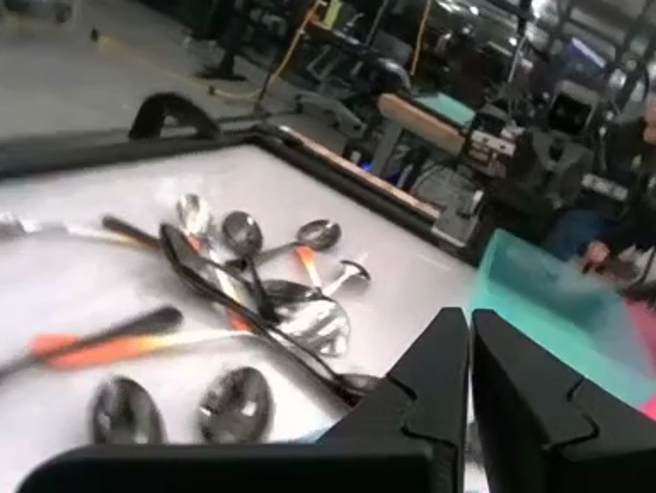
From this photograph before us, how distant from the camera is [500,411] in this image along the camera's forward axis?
78 millimetres

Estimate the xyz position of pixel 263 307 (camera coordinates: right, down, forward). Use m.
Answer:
(-0.047, 0.046, 0.431)

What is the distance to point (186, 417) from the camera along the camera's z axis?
0.317 meters

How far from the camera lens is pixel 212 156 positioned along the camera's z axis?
27.13 inches

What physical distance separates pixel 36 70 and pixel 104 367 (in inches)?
129.19

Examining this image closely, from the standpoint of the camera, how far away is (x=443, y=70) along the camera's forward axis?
4398 mm

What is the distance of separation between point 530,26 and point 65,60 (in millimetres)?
3347

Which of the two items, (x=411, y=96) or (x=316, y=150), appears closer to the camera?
(x=316, y=150)

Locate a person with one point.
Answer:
[653, 156]

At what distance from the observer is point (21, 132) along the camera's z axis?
2.476m

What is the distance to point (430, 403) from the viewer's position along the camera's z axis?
6.7cm

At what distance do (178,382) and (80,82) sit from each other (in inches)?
130.95

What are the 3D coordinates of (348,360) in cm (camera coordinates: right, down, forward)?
(1.7, 8.6, 42.3)

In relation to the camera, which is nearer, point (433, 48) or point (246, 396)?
point (246, 396)

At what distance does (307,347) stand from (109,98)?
3189 millimetres

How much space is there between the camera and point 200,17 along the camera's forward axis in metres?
5.068

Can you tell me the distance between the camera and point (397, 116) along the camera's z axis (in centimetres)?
202.9

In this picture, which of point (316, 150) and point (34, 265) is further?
point (316, 150)
